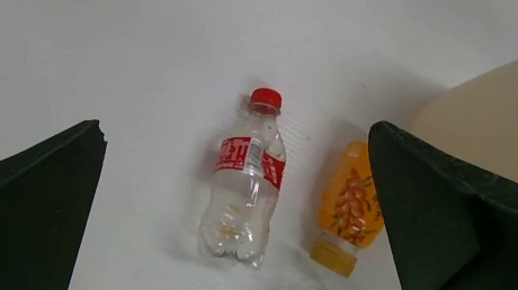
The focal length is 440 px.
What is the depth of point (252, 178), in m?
0.363
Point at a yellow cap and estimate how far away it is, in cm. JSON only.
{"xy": [328, 254], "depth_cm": 38.6}
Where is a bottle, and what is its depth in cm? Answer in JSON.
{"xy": [252, 156], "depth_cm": 37.1}
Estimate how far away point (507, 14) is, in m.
0.570
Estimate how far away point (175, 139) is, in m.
0.410
